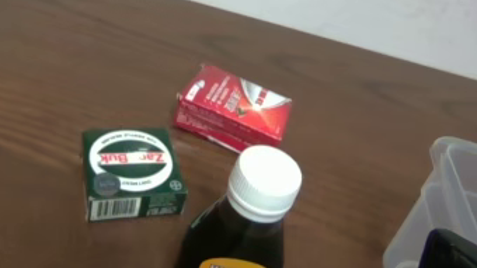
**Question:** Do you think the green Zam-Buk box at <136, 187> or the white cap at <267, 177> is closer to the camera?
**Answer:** The white cap

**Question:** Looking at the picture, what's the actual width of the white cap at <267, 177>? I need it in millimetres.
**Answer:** About 29 mm

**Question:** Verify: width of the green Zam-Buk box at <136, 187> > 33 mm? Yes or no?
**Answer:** Yes

